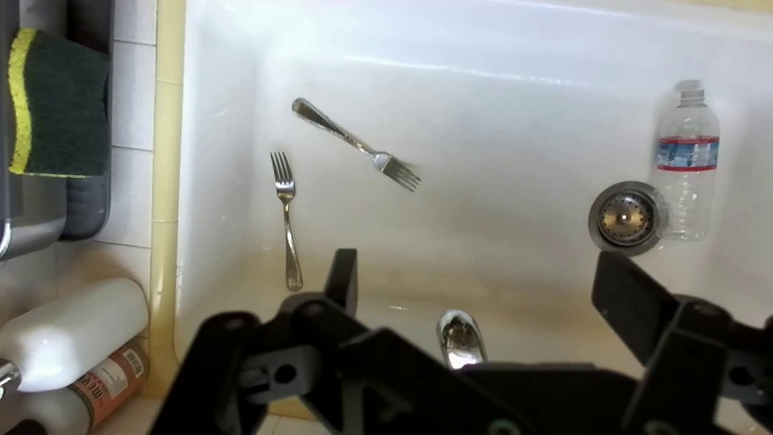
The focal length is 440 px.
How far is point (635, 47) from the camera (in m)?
0.541
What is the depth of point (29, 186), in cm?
38.7
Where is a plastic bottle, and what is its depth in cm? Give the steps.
Pixel: (688, 130)
Edge pixels: (678, 239), (694, 81)
Span in pixels = sqrt((694 - 678)^2 + (239 - 81)^2) = 159 px
Real span ≈ 21.3 cm
Distance = focal length * real span / span in pixels = 440 * 21.3 / 159 = 58.9 cm
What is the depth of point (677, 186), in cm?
59.8
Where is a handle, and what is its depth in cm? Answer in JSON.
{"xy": [293, 277], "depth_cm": 67.9}
